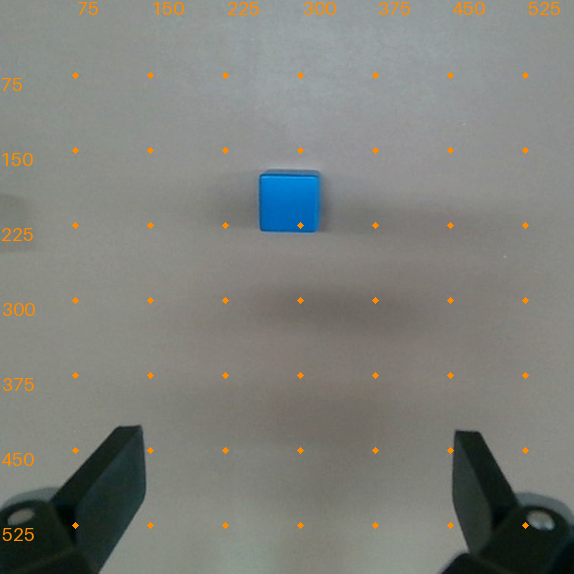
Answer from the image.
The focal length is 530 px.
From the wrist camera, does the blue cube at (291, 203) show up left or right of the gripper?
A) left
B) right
A)
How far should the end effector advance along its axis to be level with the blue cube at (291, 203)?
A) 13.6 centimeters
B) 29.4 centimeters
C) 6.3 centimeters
B)
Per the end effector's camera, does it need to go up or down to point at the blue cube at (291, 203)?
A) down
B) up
B)
